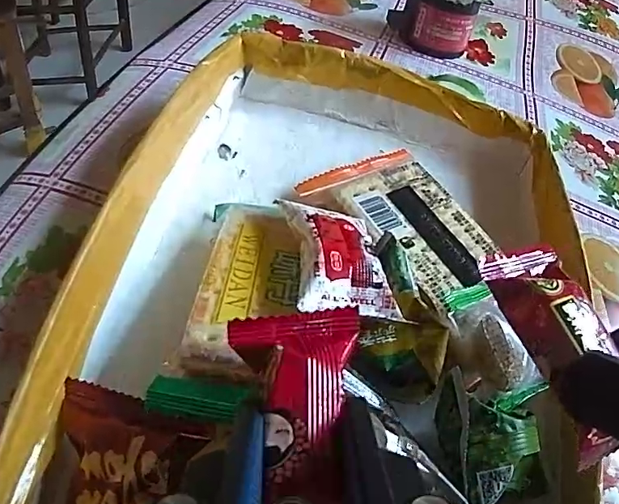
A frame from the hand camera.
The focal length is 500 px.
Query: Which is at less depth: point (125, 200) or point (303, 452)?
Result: Point (303, 452) is closest.
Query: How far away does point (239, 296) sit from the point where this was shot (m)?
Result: 0.16 m, roughly.
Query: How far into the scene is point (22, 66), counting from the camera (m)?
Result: Its depth is about 1.17 m.
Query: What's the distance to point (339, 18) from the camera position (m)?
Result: I'd say 0.38 m.
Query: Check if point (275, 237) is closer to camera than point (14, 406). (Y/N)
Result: N
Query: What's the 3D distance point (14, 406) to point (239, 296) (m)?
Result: Approximately 0.08 m.
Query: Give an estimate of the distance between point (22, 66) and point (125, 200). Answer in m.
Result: Roughly 1.34 m.
